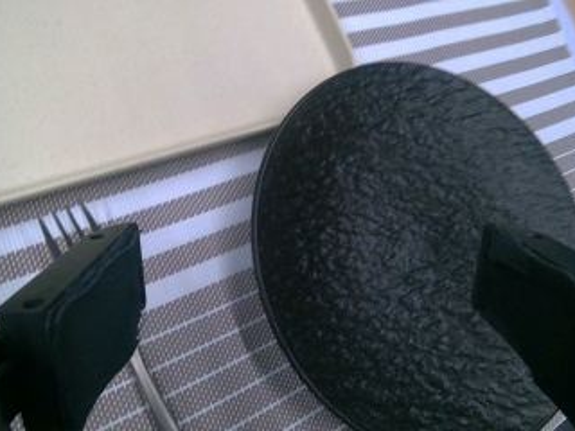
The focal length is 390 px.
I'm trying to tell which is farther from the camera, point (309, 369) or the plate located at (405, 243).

The plate located at (405, 243).

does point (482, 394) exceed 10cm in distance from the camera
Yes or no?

Yes.

